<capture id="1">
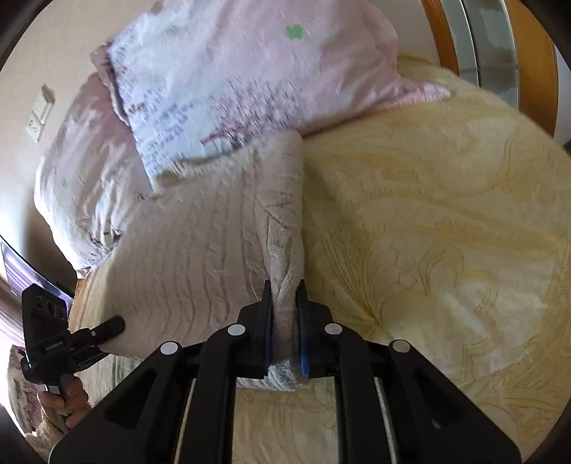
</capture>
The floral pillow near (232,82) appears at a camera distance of 20 centimeters.
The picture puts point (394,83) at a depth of 21 centimeters.
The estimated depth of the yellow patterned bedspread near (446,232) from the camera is 12 centimeters.
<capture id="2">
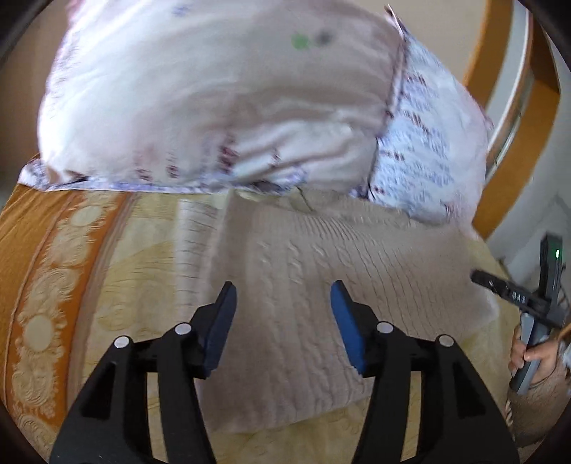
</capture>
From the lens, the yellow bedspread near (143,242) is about 19 centimeters away.
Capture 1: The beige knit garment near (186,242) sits 17 centimeters from the camera.
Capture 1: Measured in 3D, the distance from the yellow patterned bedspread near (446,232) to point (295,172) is 12 centimeters.
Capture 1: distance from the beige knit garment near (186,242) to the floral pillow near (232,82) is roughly 18 centimeters
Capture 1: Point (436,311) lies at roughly 10 centimeters from the camera.
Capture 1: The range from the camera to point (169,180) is 29 centimeters.
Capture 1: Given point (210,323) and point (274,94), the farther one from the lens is point (274,94).
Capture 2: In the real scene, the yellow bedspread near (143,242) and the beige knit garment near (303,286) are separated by 16 centimeters, point to point.
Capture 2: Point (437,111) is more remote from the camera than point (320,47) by 11 centimeters.
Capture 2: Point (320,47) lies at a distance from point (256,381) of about 33 centimeters.
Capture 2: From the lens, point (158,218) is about 21 centimeters away.
